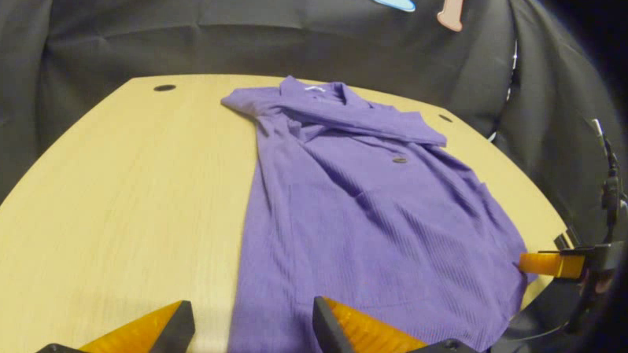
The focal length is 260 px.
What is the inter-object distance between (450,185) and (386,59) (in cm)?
68.3

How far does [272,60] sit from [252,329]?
83.6cm

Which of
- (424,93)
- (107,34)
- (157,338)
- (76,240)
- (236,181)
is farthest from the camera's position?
(424,93)

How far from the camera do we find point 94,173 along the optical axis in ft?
0.778

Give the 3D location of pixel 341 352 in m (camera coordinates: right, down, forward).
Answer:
(0.018, 0.085, 0.084)

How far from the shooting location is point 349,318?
11.6cm

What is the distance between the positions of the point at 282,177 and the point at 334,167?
7.8cm

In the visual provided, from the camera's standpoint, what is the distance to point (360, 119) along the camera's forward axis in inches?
17.75

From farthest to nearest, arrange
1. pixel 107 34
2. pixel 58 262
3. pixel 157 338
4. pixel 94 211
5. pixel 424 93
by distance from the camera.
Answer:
pixel 424 93 → pixel 107 34 → pixel 94 211 → pixel 58 262 → pixel 157 338

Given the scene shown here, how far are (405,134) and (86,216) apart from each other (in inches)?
20.81

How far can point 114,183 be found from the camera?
233 mm

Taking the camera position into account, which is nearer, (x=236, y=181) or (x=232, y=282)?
(x=232, y=282)

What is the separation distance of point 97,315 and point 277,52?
0.864m

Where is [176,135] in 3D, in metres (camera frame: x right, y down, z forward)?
(-0.215, -0.079, 0.354)

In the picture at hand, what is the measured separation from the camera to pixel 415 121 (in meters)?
0.535

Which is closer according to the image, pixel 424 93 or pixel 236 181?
pixel 236 181

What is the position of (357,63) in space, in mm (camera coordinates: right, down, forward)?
(177, -457, 815)

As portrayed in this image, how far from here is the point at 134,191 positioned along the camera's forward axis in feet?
0.758

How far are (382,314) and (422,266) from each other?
81 mm

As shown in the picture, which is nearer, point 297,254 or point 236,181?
point 297,254

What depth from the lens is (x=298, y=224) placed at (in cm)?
25.0

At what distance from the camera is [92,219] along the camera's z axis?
0.592ft

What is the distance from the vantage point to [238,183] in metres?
0.284
